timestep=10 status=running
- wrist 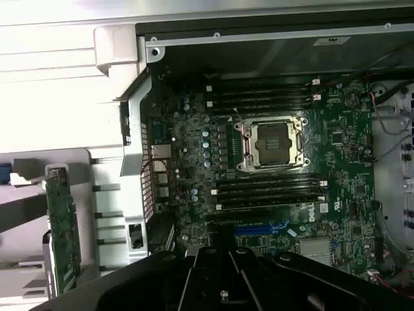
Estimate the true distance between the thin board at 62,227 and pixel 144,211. 17.2 centimeters
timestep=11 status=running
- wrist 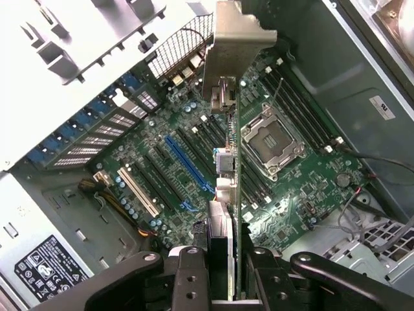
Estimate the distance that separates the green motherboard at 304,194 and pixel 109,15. 40.5 centimeters
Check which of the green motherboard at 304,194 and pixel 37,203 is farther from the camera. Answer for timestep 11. The green motherboard at 304,194
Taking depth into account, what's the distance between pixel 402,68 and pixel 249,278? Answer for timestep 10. 41.0 centimeters
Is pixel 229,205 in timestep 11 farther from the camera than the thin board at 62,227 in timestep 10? No
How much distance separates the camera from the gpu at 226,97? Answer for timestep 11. 13.3 centimeters
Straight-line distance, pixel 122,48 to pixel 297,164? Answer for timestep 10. 26.4 centimeters
